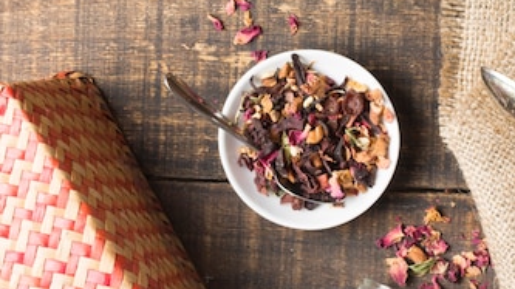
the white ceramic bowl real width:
9.1cm
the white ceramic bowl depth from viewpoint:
87.6cm
